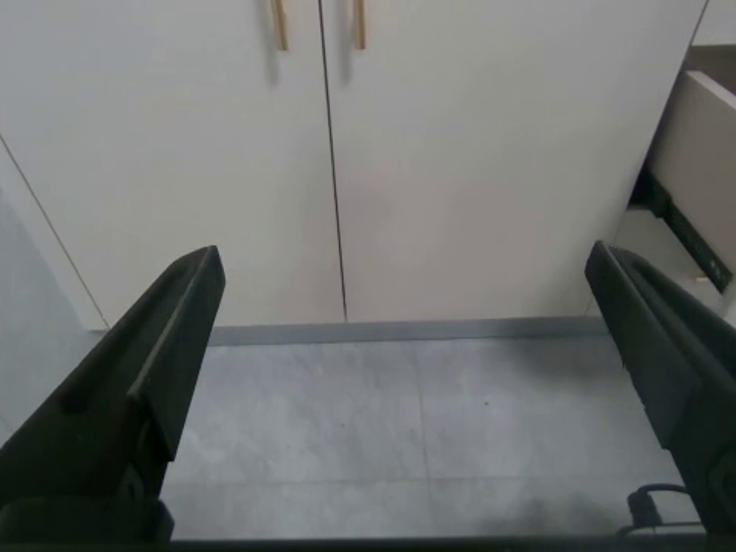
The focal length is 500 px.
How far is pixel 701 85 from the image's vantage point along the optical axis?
0.57m

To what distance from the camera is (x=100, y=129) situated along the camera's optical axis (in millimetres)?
609

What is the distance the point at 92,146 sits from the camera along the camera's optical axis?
2.043 ft

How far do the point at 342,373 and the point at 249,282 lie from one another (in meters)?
0.26

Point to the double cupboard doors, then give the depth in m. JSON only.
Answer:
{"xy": [327, 155], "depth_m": 0.646}

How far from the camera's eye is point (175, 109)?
597 millimetres

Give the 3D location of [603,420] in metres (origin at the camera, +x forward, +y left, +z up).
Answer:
(0.831, -0.396, -0.245)

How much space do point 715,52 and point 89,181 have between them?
31.40 inches

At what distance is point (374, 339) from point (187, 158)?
487 millimetres

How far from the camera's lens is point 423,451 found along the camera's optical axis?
31.51 inches

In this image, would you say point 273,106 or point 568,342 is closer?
point 273,106

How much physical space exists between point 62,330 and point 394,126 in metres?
0.60

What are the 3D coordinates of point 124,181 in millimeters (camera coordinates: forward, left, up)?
(659, 321, 124)

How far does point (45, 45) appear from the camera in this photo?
54.2 centimetres

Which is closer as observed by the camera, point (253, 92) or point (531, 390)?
point (253, 92)

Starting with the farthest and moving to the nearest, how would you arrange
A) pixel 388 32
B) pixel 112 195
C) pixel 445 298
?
pixel 445 298 > pixel 112 195 > pixel 388 32

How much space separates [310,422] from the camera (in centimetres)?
84.4

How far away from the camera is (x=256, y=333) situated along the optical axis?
0.95 meters
